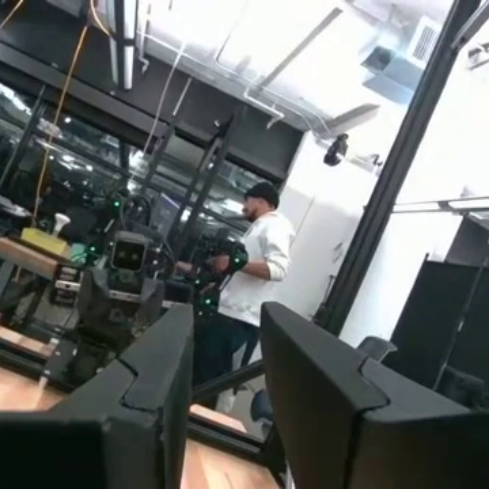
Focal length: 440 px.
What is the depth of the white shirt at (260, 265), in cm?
240.6
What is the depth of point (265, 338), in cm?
10.2
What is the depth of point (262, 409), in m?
2.293
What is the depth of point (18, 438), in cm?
3.6
